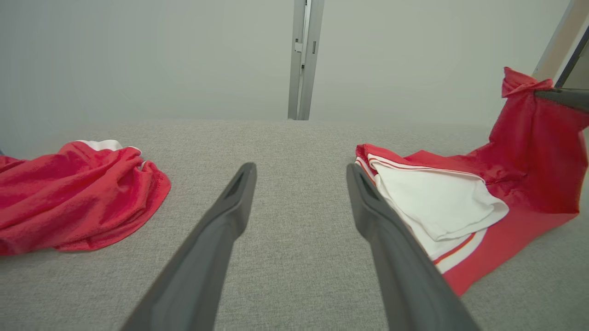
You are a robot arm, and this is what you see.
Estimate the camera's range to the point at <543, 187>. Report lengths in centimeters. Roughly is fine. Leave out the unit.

28

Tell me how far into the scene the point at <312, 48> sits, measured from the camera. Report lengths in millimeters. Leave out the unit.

704

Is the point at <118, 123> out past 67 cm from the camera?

no

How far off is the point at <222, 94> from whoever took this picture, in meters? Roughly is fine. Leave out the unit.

0.75

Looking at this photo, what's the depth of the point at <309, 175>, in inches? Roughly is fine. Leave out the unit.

12

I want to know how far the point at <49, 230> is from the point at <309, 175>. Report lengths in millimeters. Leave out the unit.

267

